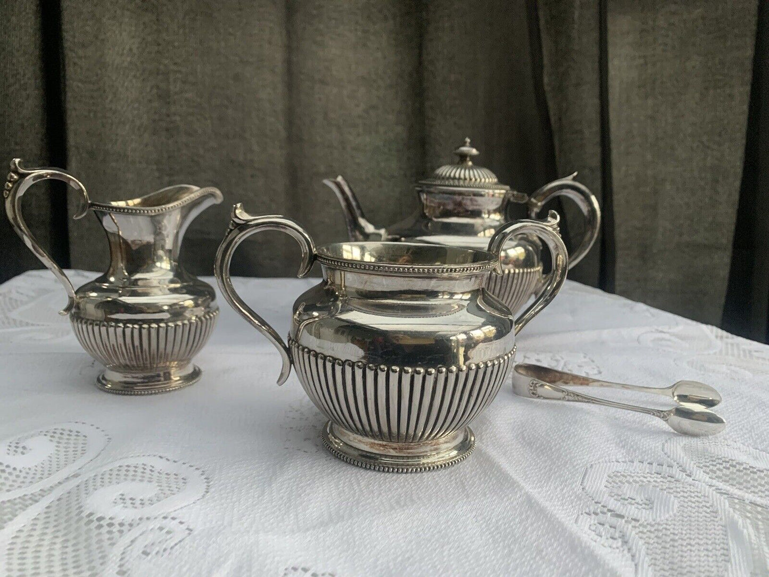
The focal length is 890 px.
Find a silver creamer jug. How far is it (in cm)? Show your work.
Position in the image: (134, 285)
Opposite edges: (67, 172), (181, 387)
Span in the image = sqrt((181 - 67)^2 + (387 - 172)^2) = 243 px
Physical span ≈ 16.7 cm
Distance = focal length * physical span / span in the image = 890 * 16.7 / 243 = 61.2 cm
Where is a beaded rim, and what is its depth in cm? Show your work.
Position in the image: (406, 267)
Opposite edges: (317, 259), (489, 270)
Span in the image = sqrt((489 - 317)^2 + (270 - 259)^2) = 172 px
Physical span ≈ 9.6 cm
Distance = focal length * physical span / span in the image = 890 * 9.6 / 172 = 49.7 cm
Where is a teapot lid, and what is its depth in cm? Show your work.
Position in the image: (464, 174)
Opposite edges: (418, 181), (509, 187)
Span in the image = sqrt((509 - 418)^2 + (187 - 181)^2) = 91 px
Physical span ≈ 7.8 cm
Distance = focal length * physical span / span in the image = 890 * 7.8 / 91 = 76.3 cm
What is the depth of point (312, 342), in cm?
50.4
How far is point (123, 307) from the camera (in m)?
0.595
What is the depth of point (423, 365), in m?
0.484
